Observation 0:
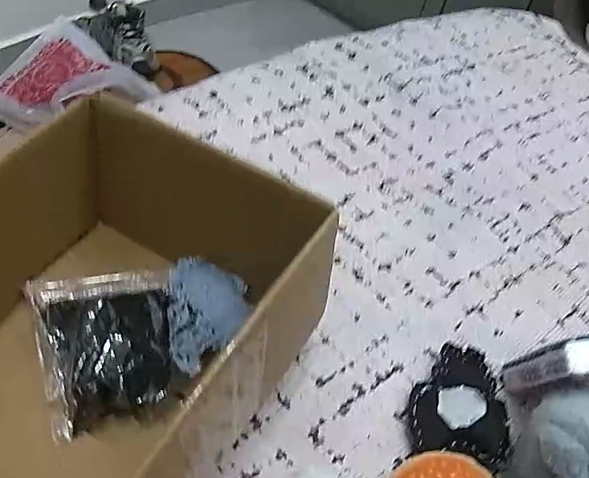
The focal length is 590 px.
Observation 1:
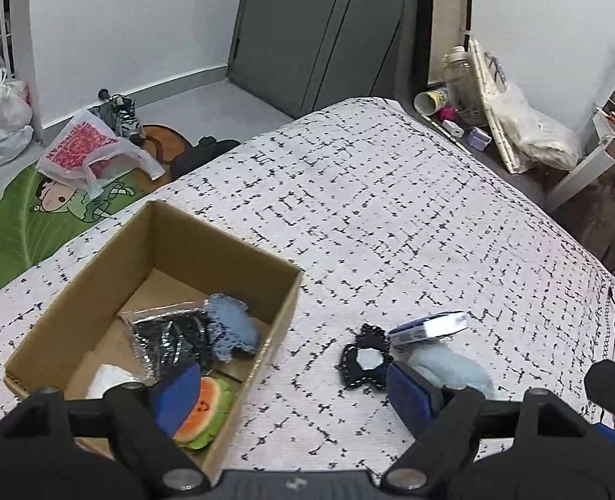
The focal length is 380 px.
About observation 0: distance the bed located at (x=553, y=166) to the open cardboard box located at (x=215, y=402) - 0.381 meters.
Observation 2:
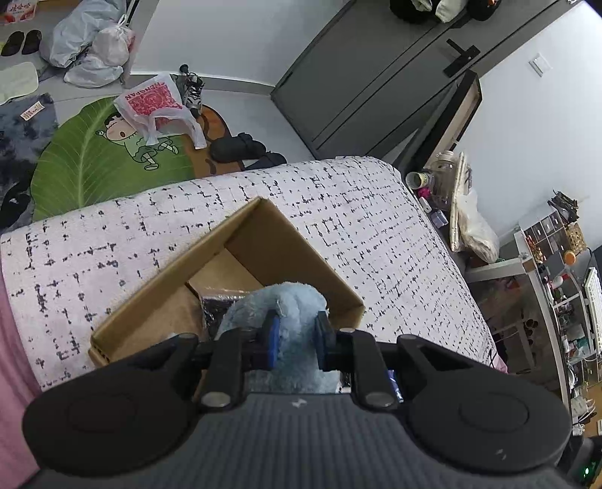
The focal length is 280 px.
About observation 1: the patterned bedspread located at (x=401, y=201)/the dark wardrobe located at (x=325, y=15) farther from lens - The dark wardrobe.
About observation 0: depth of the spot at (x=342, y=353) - 0.315 meters.
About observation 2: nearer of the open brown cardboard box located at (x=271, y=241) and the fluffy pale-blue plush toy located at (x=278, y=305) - The fluffy pale-blue plush toy.
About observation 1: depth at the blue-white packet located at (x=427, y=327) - 0.330 meters.
